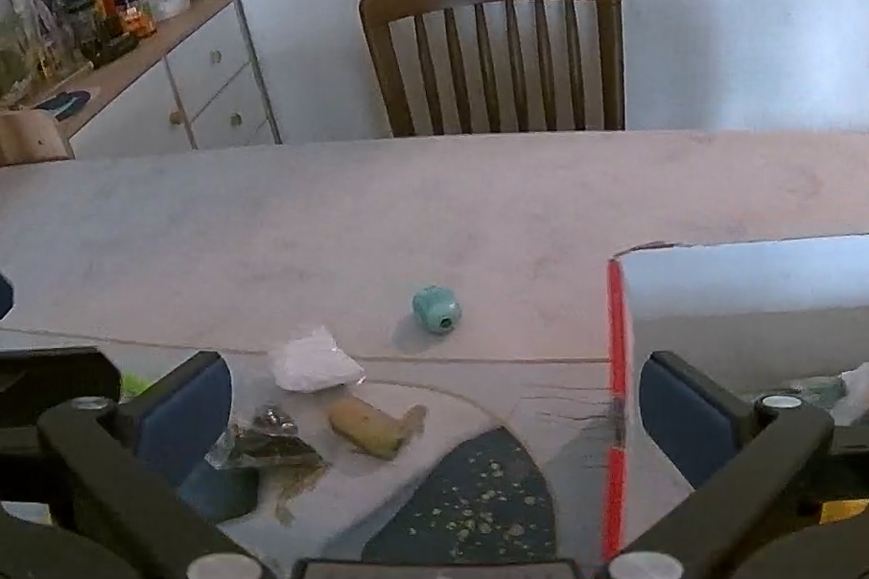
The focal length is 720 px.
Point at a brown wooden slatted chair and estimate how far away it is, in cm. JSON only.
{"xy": [497, 50], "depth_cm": 127.8}
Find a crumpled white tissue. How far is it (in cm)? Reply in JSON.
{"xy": [310, 361], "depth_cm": 45.3}
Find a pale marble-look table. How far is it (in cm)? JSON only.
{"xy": [540, 213], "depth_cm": 58.2}
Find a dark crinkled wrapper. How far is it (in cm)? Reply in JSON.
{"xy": [267, 448], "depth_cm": 38.7}
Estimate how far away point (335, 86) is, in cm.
147.6
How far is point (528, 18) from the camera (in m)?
1.238
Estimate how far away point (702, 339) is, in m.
0.367
